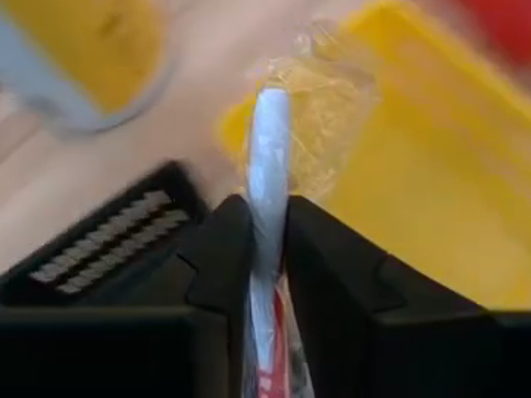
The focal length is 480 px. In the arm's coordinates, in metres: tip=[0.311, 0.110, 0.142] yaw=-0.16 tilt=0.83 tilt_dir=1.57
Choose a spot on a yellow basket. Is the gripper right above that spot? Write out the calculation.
Yellow basket: at (474, 190)
Going straight down, the gripper lands at: (298, 308)
Offset right in the image ≈ 0.095 m
Offset up in the image ≈ 0.054 m
Image right, in the arm's axes = (cos(yaw), sin(yaw)) = (cos(-0.16), sin(-0.16)) = (0.987, -0.159)
Image up, in the arm's axes = (-sin(yaw), cos(yaw)) = (0.159, 0.987)
Move = offset right × image right + offset up × image up = 0.095 × (0.987, -0.159) + 0.054 × (0.159, 0.987) = (0.102, 0.038) m
Goal = tip + move = (0.311, 0.110) + (0.102, 0.038) = (0.413, 0.148) m
Distance to move = √(0.102² + 0.038²) = 0.109 m
Lined up (within 0.02 m)? 0.109 ≥ 0.02, so no
